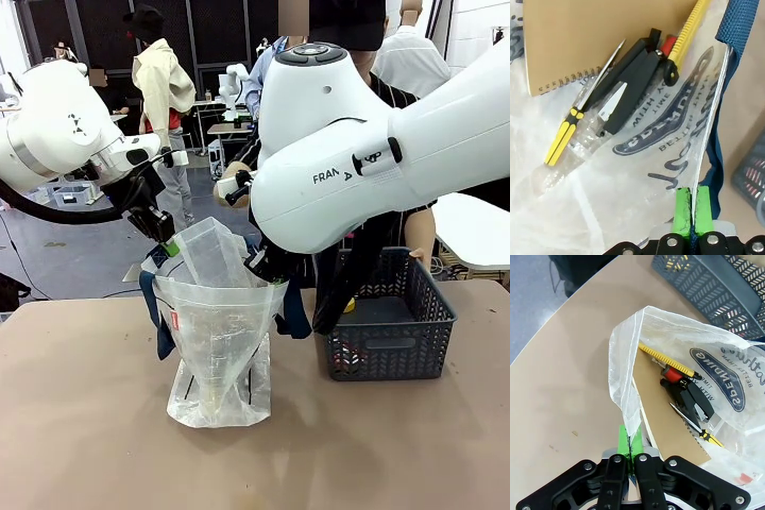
Let me know the depth of the spot at pixel (548,103).
A) 80.0 cm
B) 16.8 cm
C) 7.7 cm
D) 36.6 cm
Answer:
D
For the brown spiral notebook near (611,16) and the navy strap near (736,7), which is farther from the camera?
A) the brown spiral notebook
B) the navy strap
Answer:
A
Distance to the spot at pixel (616,40) exceeds distance to the spot at pixel (672,232) by how much?
A) 18.7 cm
B) 35.3 cm
Answer:
A
Estimate the camera's range to the spot at pixel (516,153).
A) 69.8 cm
B) 36.9 cm
Answer:
B
The spot at pixel (756,166): less than 20 cm from camera?
A) Yes
B) No
Answer:
B
Any idea how far the brown spiral notebook near (611,16) is from the navy strap near (736,7)?
A) 18.0 cm
B) 10.0 cm
Answer:
A
How much distance separates the camera from the spot at pixel (747,117)?
A) 18.4 cm
B) 36.1 cm
Answer:
B
